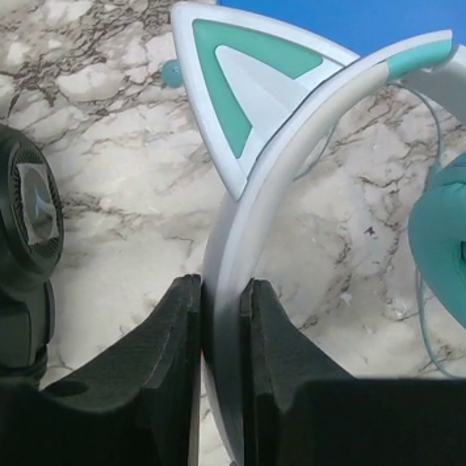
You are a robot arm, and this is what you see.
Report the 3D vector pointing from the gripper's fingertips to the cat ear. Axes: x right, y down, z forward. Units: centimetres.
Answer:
(0.7, -6.1, -1.4)
